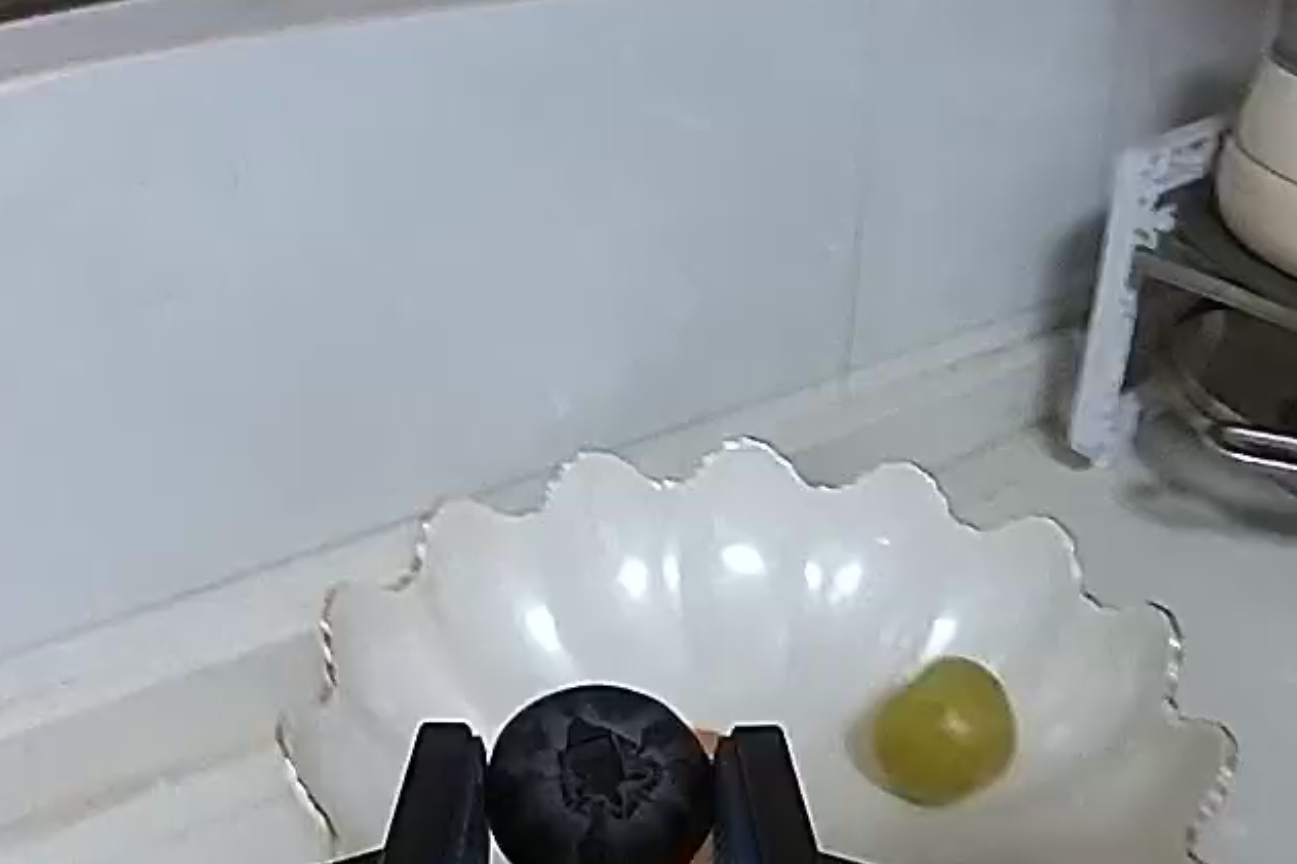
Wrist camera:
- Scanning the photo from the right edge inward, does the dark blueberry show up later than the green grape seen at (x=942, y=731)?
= yes
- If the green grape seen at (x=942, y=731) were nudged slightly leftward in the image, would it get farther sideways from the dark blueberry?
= no
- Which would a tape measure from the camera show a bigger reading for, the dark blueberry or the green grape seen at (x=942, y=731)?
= the green grape
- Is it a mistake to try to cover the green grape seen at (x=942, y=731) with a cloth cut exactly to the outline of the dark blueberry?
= yes
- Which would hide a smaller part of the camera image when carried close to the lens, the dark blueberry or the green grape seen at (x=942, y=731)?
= the dark blueberry
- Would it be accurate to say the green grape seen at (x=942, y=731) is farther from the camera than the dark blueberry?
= yes
